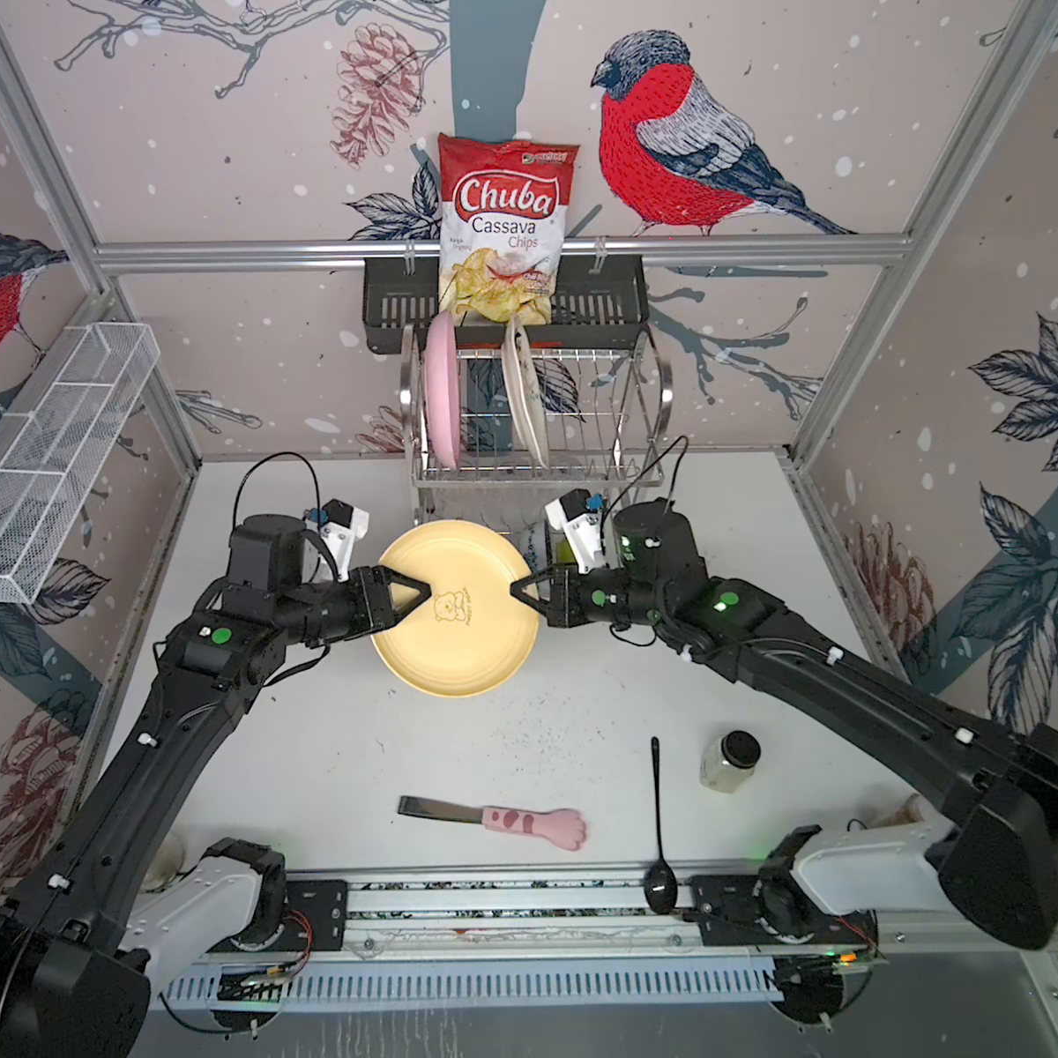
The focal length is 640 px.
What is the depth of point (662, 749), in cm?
87.4
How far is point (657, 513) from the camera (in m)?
0.61
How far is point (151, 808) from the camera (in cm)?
44.0
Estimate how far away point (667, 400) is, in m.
0.77
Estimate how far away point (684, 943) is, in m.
0.73
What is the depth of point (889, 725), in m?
0.47
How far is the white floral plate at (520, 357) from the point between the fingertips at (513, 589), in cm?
31.6
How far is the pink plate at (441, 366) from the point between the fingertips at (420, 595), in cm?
25.9
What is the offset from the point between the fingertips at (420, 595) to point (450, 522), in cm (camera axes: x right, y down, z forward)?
3.4, -8.3, 1.9
